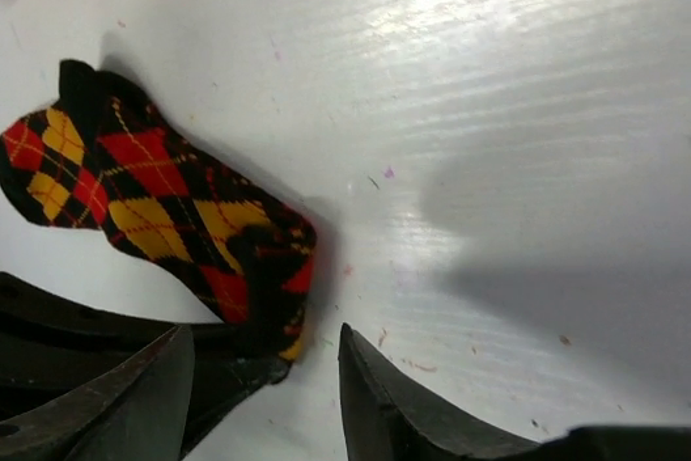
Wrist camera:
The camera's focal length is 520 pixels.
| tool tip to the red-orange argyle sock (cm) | 15.8 |
